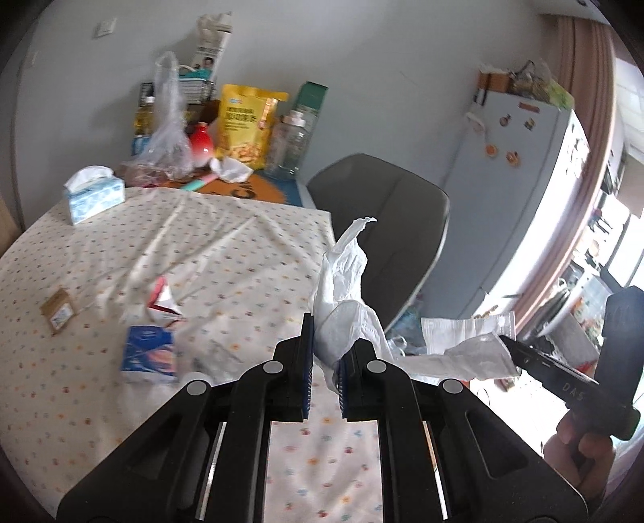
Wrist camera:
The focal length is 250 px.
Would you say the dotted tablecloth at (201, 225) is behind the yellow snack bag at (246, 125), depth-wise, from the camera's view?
No

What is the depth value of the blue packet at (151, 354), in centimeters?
17.4 cm

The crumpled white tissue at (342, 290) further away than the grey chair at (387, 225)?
No

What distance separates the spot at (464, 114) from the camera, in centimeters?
90.9 cm

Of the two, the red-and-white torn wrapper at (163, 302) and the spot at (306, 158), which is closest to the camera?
The red-and-white torn wrapper at (163, 302)

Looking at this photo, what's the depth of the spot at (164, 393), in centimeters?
17.4 cm

